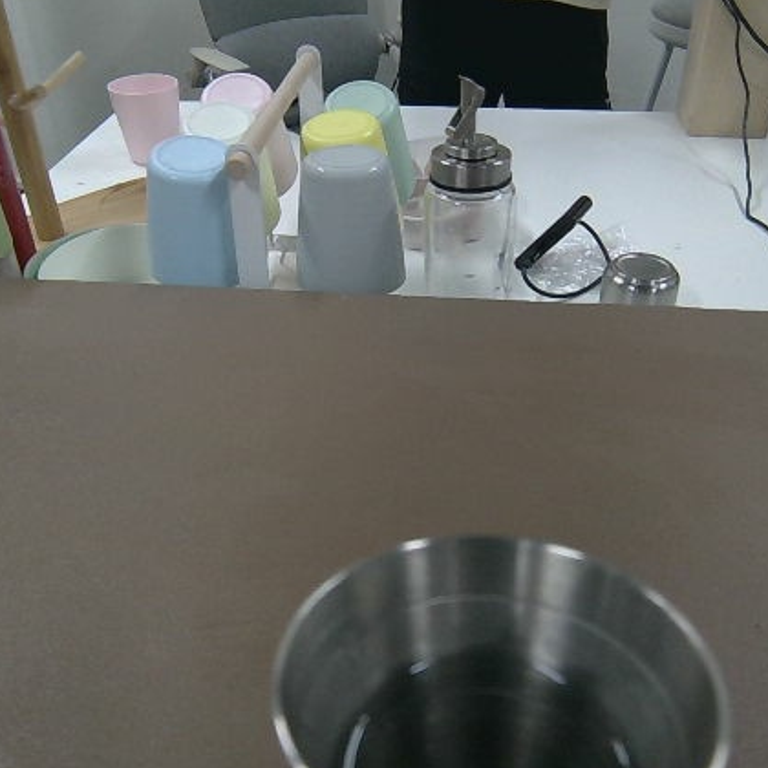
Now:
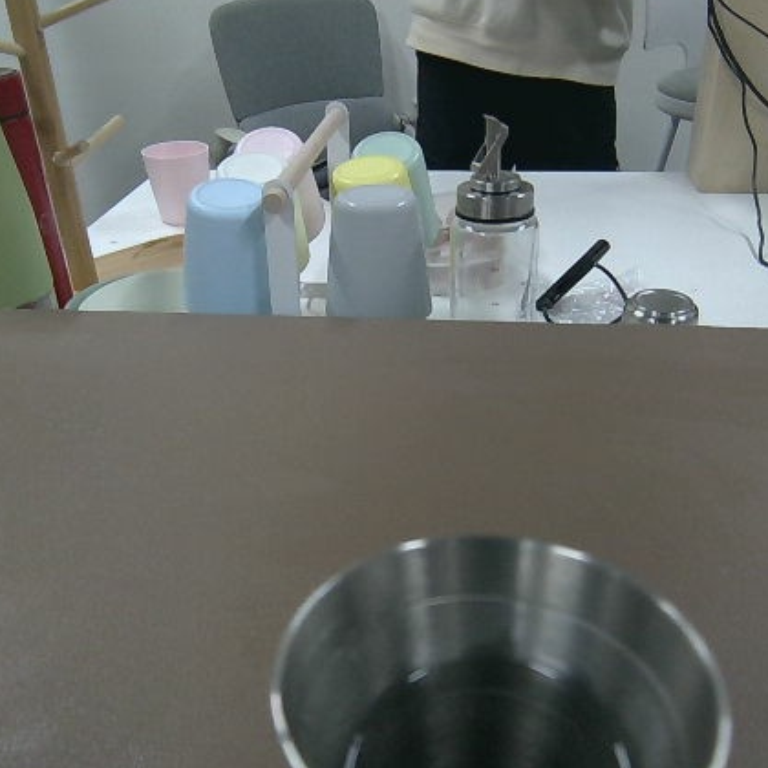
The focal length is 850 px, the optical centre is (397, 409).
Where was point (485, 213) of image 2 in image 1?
[460, 181]
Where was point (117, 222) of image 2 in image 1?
[84, 160]
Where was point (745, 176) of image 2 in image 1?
[735, 120]
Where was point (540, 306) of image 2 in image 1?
[519, 265]
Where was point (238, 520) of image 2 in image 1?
[199, 526]
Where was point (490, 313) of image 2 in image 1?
[465, 283]
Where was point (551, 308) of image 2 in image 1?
[530, 267]
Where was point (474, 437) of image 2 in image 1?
[443, 433]
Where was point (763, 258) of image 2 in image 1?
[750, 213]
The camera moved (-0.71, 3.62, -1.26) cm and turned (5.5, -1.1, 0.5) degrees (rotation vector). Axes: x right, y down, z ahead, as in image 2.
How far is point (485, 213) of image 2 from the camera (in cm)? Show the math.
In image 1: (460, 181)
Lens distortion: small
Corrected for the turn = (460, 181) rotated by (-5.5, 1.1, -0.5) degrees = (473, 266)
Parallax in y = 266 - 213 = 53 px
Pixels from centre = 266 - 409 = -143 px
Depth = (focal length × move down - pixels from centre × move ahead) / parallax = (850 × 3.62 - (-143) × (-1.26)) / 53 = (3077 - 180.18) / 53 = 2896.82 / 53 = 54.7 cm
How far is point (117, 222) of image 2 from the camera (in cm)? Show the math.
In image 1: (84, 160)
Lens distortion: small
Corrected for the turn = (84, 160) rotated by (-5.5, 1.1, -0.5) degrees = (108, 250)
Parallax in y = 250 - 222 = 28 px
Pixels from centre = 250 - 409 = -159 px
Depth = (focal length × move down - pixels from centre × move ahead) / parallax = (850 × 3.62 - (-159) × (-1.26)) / 28 = (3077 - 200.34) / 28 = 2876.66 / 28 = 102.7 cm
